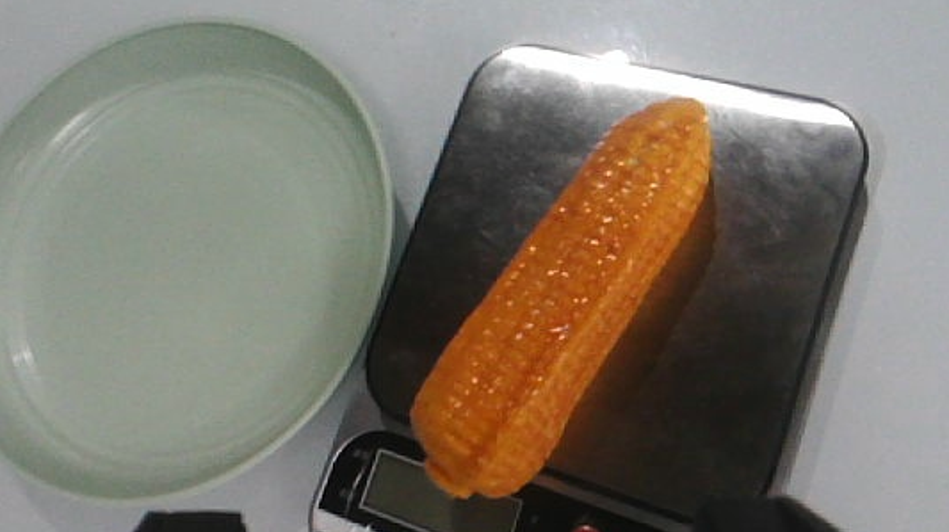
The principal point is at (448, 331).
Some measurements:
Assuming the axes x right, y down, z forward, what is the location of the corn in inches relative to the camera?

(0.6, 0.6, 9.7)

